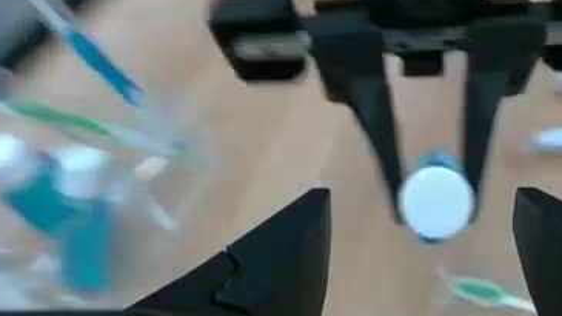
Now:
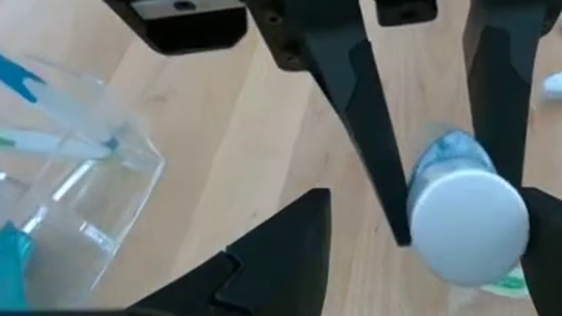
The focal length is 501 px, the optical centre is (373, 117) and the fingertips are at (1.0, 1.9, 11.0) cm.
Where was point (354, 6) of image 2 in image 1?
[380, 62]
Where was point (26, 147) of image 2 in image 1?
[124, 137]
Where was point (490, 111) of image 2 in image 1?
[466, 140]
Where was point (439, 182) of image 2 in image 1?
[418, 175]
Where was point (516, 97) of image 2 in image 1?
[481, 132]
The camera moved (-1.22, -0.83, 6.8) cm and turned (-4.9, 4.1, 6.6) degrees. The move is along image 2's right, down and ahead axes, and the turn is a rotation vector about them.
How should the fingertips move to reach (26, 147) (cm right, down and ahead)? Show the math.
In image 1: (124, 137)
Lens distortion: small
Without the rotation = (124, 137) rotated by (4.9, -4.1, -6.6) degrees = (80, 126)
Parallax in x = 80 - 26 = 54 px
Pixels from centre = 80 - 373 = -293 px
Depth = (focal length * move right - pixels from centre * move ahead) / parallax = (501 * (-1.22) - (-293) * 6.8) / 54 = (-611.22 - (-1992.4)) / 54 = 1381.18 / 54 = 25.6 cm
Right of the camera: about -18.0 cm
Down from the camera: about 1.5 cm
Offset = (right, down, depth) - fingertips = (-18.0, 1.5, 25.6) - (1.0, 1.9, 11.0) = (-19.0, -0.4, 14.6) cm
Between the fingers? no
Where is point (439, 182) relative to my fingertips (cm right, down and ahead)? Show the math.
In image 1: (418, 175)
Lens distortion: small
Without the rotation = (418, 175) rotated by (4.9, -4.1, -6.6) degrees = (386, 128)
Parallax in y = 128 - 182 = -54 px
Pixels from centre = 128 - 117 = 11 px
Depth = (focal length * move down - pixels from centre * move ahead) / parallax = (501 * (-0.83) - 11 * 6.8) / (-54) = (-415.83 - 74.8) / (-54) = -490.63 / (-54) = 9.1 cm
Right of the camera = (x - centre x) * depth / focal length = (439 - 373) * 9.1 / 501 = 1.2 cm
Down from the camera = (y - centre y) * depth / focal length = (182 - 117) * 9.1 / 501 = 1.2 cm
Offset = (right, down, depth) - fingertips = (1.2, 1.2, 9.1) - (1.0, 1.9, 11.0) = (0.2, -0.7, -1.9) cm
Between the fingers? maybe
